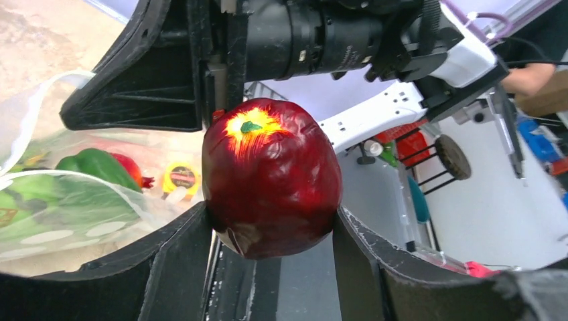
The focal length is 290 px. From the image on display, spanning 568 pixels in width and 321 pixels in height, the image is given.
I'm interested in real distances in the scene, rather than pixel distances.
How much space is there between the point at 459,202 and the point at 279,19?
2731 mm

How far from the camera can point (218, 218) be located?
4.93 inches

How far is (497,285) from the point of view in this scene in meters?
0.034

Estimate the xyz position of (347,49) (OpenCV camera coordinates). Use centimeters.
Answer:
(4.1, -7.6, 19.6)

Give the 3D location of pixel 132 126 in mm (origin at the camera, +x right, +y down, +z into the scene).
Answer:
(-100, -23, 184)

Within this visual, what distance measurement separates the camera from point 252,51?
16.7 cm

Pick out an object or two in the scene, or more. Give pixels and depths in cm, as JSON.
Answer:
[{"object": "green pepper", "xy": [94, 167], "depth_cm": 30.0}, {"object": "dark red apple", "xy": [271, 177], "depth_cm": 11.2}]

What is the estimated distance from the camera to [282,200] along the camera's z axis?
4.50 inches

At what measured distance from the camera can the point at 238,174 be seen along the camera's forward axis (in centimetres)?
11.4

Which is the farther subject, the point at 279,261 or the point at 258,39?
the point at 279,261

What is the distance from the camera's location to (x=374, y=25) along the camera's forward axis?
7.75 inches

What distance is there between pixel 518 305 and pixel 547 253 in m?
2.587

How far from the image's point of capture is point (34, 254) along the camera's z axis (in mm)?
303

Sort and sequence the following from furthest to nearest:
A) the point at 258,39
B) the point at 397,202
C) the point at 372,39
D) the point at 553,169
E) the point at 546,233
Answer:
the point at 553,169
the point at 546,233
the point at 397,202
the point at 372,39
the point at 258,39

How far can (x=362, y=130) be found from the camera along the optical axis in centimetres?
43.7

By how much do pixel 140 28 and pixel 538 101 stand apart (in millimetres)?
3176

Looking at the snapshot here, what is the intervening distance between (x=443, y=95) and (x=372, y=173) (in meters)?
0.448

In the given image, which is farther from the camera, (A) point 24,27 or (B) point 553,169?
(B) point 553,169
